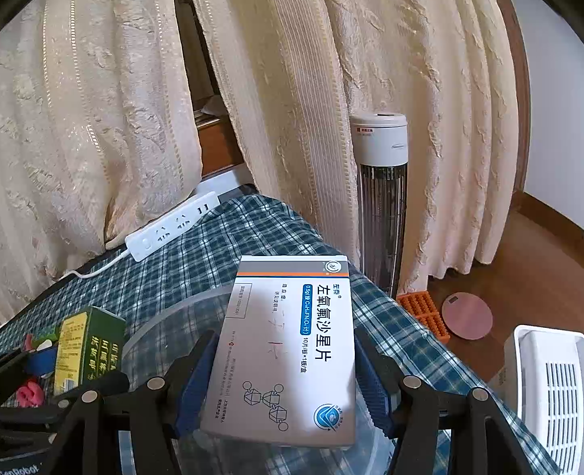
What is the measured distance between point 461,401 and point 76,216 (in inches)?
20.95

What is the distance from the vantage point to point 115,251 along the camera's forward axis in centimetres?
42.3

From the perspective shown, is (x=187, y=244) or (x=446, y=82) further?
(x=446, y=82)

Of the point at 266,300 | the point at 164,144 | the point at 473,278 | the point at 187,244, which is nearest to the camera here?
the point at 266,300

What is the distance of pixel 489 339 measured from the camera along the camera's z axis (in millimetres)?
751

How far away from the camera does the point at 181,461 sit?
11.1cm

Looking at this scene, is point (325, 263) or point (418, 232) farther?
point (418, 232)

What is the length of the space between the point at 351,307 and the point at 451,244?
1.067 metres

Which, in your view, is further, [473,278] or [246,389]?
[473,278]

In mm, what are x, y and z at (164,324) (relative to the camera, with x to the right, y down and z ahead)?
(-120, 78, 200)

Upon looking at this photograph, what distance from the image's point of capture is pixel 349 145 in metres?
0.403

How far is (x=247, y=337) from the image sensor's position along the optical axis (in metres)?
0.105

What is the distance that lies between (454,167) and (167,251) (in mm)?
892

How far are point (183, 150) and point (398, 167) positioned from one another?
39.8cm

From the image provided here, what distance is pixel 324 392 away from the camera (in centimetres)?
8.4

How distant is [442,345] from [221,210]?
385 mm

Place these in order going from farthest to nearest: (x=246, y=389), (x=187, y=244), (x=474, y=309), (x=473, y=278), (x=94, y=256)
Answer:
(x=473, y=278), (x=474, y=309), (x=94, y=256), (x=187, y=244), (x=246, y=389)

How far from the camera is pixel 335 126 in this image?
38.2cm

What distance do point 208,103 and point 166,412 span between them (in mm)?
565

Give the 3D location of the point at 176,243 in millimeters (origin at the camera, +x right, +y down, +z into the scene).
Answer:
(-193, 7, 384)

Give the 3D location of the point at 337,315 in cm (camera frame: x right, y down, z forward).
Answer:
(2.2, 3.6, 11.1)

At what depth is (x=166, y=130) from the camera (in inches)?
12.46

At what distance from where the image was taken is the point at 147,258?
371mm
